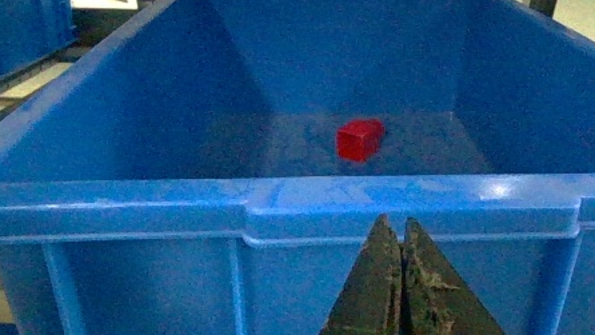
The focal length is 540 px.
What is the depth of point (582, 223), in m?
0.20
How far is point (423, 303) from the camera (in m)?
0.08
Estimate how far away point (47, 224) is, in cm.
18.2
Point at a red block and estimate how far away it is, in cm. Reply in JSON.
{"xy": [359, 138], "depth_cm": 56.0}
